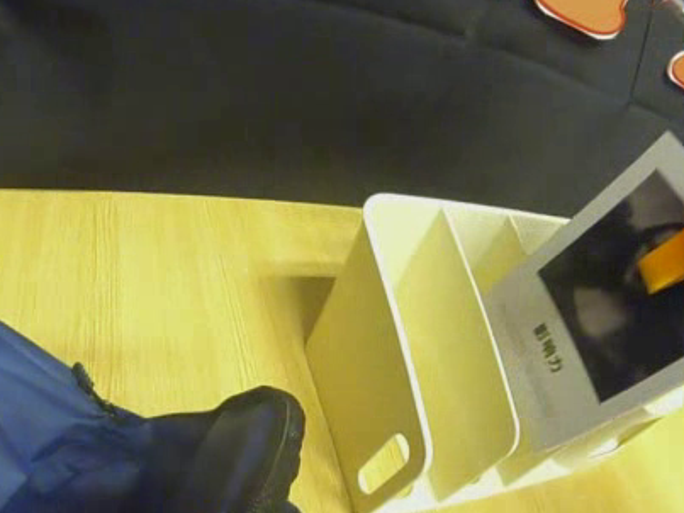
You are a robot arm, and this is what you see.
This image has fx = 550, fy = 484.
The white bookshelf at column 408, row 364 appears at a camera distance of 37.7 centimetres.
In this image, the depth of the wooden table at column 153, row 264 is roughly 55.6 centimetres.
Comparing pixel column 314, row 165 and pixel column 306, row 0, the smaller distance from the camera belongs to pixel column 306, row 0.
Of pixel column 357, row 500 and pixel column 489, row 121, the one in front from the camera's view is pixel column 357, row 500.
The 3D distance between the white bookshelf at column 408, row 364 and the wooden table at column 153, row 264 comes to 31.7 centimetres.
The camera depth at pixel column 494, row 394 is 40.7 centimetres.
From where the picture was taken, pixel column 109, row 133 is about 52.7 centimetres away.
